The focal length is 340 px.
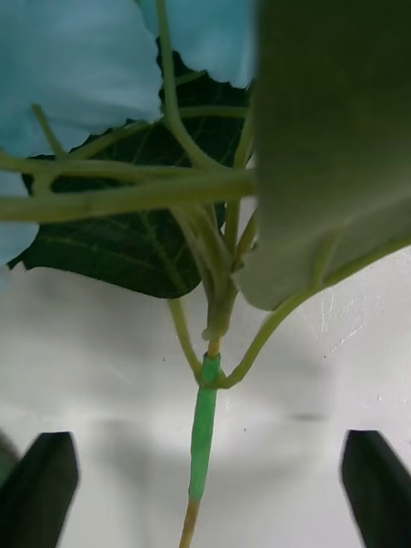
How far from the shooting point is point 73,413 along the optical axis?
11.8 centimetres

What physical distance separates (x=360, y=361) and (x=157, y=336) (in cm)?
6.6

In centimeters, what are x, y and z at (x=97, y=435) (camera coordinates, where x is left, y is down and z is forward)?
(3.7, 5.7, 12.0)

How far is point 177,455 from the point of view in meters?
0.120

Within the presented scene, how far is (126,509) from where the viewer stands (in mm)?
129

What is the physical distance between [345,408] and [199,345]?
0.177ft

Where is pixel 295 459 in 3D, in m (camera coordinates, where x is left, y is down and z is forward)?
(-0.034, 0.066, 0.119)

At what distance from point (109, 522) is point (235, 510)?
0.050 meters

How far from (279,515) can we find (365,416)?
52 mm

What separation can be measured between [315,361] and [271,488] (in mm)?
54

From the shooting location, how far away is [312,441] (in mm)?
116

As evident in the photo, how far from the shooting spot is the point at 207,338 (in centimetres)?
10.5

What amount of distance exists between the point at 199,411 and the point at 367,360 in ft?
0.188

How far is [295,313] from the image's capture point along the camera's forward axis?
104mm

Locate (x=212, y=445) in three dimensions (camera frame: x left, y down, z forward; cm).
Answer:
(-0.4, 6.1, 11.9)

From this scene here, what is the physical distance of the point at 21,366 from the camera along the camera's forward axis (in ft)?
0.373

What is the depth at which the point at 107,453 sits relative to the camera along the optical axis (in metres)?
0.122

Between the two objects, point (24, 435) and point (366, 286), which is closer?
point (366, 286)

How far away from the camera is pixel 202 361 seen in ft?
0.361

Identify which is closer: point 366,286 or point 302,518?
point 366,286
